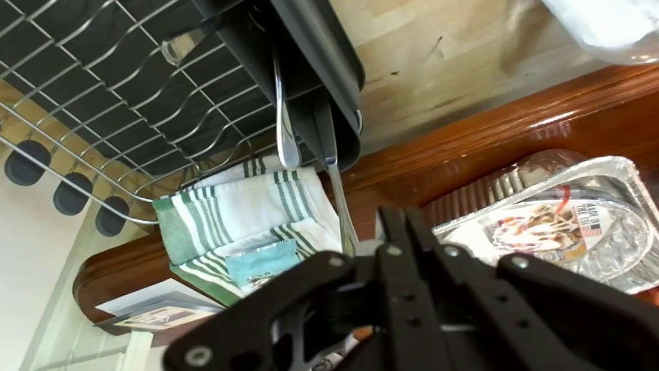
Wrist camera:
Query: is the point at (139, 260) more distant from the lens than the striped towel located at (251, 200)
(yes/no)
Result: yes
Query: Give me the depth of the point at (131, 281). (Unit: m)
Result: 0.623 m
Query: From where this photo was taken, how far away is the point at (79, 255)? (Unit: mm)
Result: 975 mm
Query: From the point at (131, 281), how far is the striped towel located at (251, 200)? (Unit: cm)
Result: 26.9 cm
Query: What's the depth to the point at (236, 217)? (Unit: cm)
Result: 51.5 cm
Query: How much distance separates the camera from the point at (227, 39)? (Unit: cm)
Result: 32.9 cm
